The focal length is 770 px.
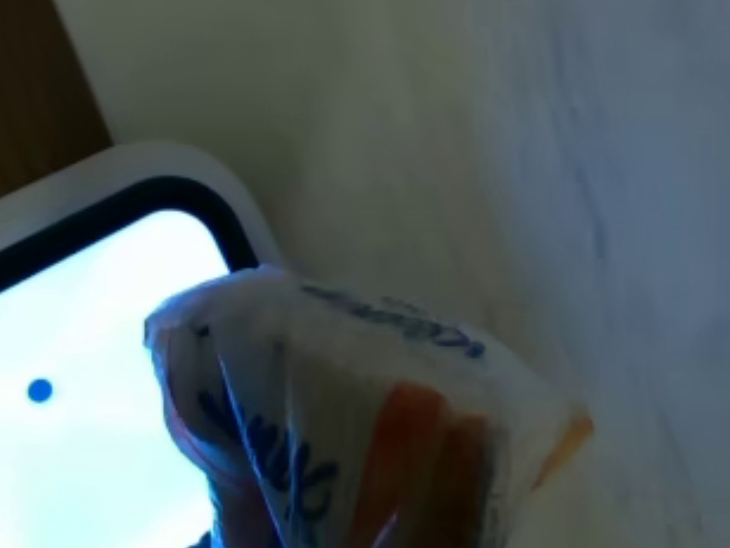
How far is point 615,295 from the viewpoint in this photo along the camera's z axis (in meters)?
0.179

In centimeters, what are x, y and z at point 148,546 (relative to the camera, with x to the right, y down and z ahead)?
(-4.2, 5.3, 14.8)

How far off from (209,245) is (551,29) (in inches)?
3.30

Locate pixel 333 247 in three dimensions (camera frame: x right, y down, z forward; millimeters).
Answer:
(-9, -7, 215)

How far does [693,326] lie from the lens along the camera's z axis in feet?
0.565

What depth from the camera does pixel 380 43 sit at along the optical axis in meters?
0.184

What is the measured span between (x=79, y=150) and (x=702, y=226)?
17.6 centimetres

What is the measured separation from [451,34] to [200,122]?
0.083 m

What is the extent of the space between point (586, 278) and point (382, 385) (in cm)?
12.1

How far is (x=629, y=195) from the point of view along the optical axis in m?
0.168

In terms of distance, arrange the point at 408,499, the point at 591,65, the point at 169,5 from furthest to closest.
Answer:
the point at 169,5 > the point at 591,65 > the point at 408,499

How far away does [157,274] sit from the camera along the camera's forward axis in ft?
0.483

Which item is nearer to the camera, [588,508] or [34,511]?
[34,511]

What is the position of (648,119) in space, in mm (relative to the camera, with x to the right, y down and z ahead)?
(58, -32, 160)

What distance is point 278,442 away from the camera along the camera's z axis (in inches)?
3.05

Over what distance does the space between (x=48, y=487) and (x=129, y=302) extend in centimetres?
3.7

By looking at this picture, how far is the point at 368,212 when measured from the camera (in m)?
0.205

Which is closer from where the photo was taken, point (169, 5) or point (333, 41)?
point (333, 41)

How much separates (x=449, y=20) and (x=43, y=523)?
0.436 ft

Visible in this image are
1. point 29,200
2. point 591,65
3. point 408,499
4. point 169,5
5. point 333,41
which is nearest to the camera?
point 408,499

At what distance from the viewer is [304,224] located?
217 mm

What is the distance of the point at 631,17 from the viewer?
0.155m

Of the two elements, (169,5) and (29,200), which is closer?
(29,200)
